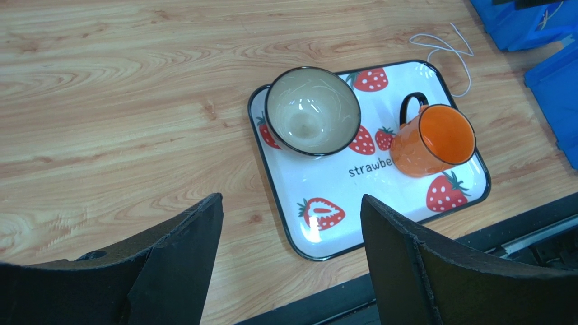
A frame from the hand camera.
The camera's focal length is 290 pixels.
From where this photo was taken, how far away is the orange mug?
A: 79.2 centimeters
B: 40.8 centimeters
B
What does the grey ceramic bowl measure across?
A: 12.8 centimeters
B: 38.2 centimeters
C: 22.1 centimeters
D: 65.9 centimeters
A
